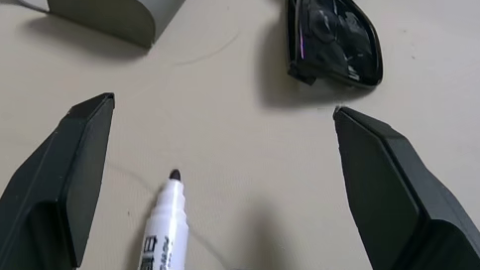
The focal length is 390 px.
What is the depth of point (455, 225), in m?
0.075
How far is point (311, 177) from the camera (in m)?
0.158
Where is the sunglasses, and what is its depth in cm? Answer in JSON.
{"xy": [329, 23], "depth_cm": 18.9}
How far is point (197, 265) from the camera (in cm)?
13.1
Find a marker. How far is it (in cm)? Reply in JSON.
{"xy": [165, 223], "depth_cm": 12.8}
